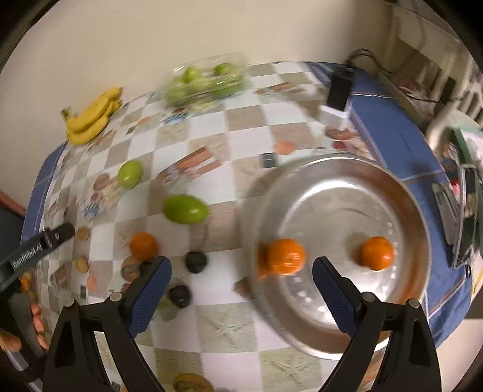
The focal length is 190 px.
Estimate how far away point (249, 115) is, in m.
0.292
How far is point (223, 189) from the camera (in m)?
0.241
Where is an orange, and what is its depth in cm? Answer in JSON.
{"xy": [286, 256], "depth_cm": 16.9}
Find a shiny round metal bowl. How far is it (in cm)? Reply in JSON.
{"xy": [329, 203], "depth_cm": 21.1}
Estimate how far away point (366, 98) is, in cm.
28.6
